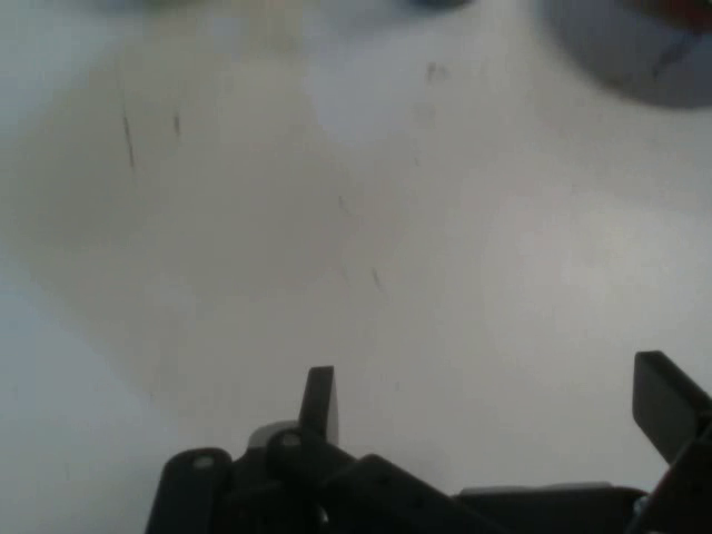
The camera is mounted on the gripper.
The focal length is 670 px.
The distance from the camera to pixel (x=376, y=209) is 0.326 m.
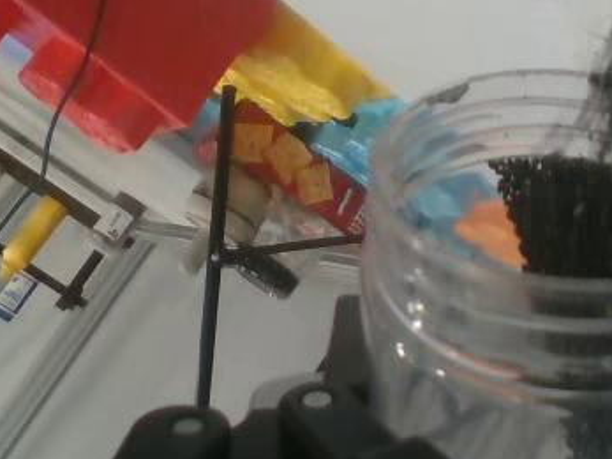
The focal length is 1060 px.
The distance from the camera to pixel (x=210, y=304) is 1.086 m.
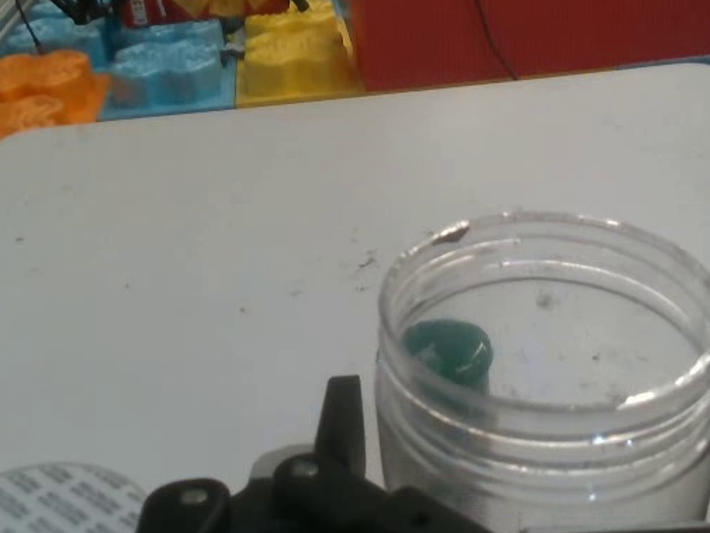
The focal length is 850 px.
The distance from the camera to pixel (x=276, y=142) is 0.623 m.
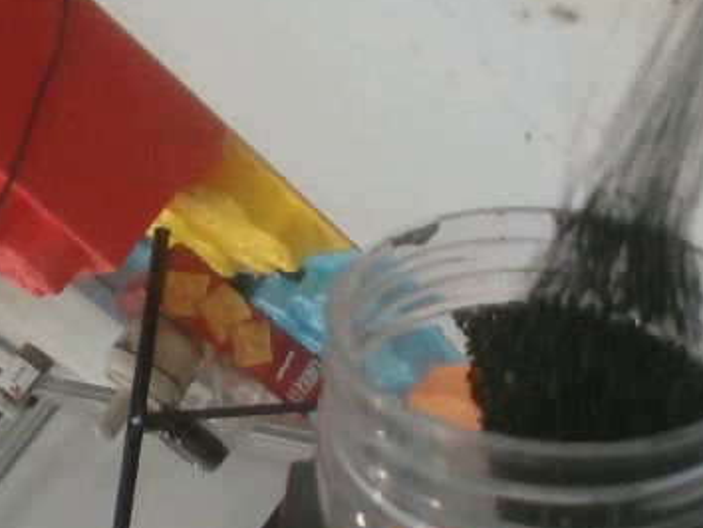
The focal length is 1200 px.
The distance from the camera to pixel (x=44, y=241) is 0.877 m.
